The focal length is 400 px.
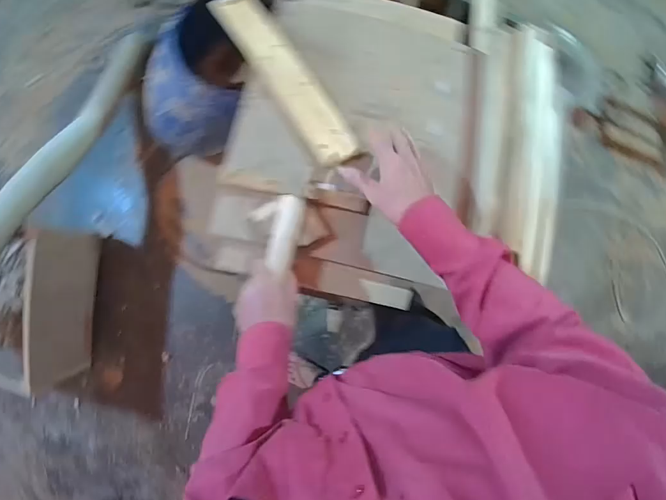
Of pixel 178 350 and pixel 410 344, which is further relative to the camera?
pixel 178 350

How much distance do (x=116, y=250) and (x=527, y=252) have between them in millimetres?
1500

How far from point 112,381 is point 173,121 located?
1.06m

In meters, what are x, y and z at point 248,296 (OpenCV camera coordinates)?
(-0.130, 0.069, 0.594)

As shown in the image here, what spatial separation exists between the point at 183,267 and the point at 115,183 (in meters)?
0.46

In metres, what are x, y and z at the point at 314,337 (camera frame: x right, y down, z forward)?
(-0.069, 0.329, 1.467)

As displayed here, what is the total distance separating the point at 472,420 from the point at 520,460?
57mm

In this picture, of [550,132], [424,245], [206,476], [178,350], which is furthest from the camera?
[178,350]

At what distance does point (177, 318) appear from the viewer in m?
1.46

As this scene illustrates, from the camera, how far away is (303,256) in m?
0.66

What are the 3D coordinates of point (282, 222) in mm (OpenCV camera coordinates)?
(-79, -45, 624)

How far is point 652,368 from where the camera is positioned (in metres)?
1.44

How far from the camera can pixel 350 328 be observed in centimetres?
154.3

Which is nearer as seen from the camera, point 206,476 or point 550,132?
point 206,476

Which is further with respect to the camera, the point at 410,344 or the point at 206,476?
the point at 410,344

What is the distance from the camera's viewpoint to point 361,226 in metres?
0.66

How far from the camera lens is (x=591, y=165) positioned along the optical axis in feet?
5.06

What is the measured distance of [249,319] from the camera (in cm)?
58.4

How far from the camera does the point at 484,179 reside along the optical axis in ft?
2.09

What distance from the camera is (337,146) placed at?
0.64m

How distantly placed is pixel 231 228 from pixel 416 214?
304 millimetres

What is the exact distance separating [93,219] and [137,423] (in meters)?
0.88

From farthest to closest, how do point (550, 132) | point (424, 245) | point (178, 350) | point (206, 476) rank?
1. point (178, 350)
2. point (550, 132)
3. point (424, 245)
4. point (206, 476)
